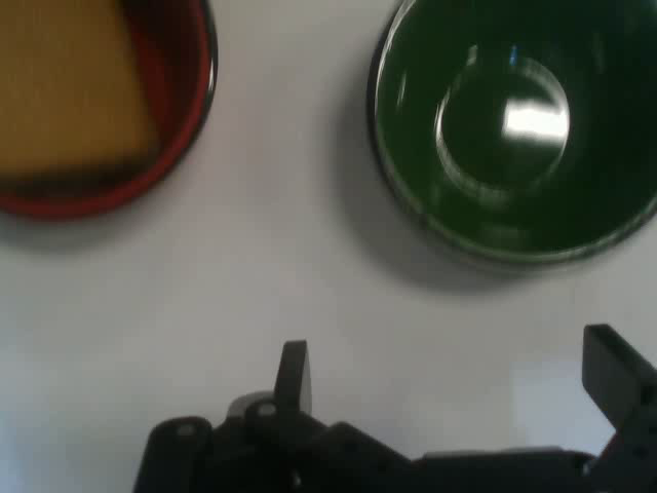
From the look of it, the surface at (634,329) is 350 millimetres from the camera.
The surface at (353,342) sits 352 millimetres from the camera.
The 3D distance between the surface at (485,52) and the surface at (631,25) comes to 73 millimetres.
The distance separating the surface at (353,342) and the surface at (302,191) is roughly 91 millimetres.
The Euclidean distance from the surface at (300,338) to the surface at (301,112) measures 129 millimetres.
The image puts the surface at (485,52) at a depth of 344 millimetres.
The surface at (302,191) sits 355 millimetres from the camera.
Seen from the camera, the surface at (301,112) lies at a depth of 355 millimetres.
